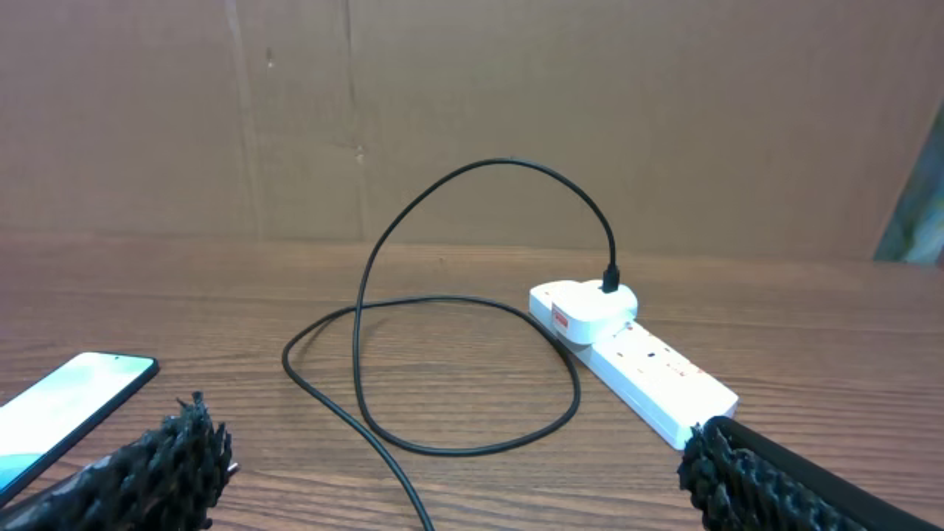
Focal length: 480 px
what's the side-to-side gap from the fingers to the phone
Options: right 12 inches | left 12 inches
left 12 inches
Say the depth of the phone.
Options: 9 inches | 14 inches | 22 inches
14 inches
